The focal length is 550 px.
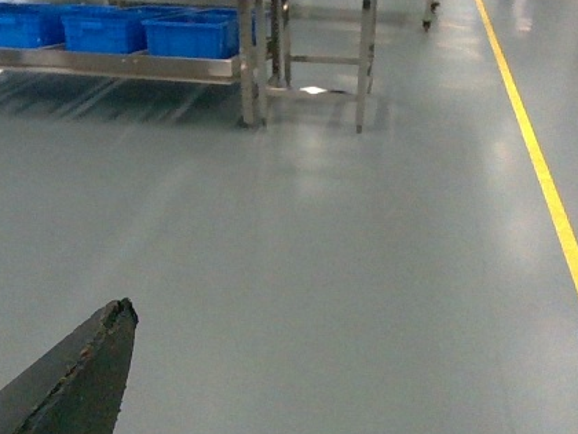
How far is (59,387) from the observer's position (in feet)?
0.251

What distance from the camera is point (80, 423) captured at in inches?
3.23

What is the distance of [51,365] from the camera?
8.1cm

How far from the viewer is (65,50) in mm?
2530

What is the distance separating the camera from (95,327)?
0.293 feet

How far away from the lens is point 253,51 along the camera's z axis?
8.183 ft

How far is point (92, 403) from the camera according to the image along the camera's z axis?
85 millimetres

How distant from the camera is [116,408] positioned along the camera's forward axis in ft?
0.305

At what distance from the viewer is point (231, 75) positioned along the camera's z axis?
2415 millimetres
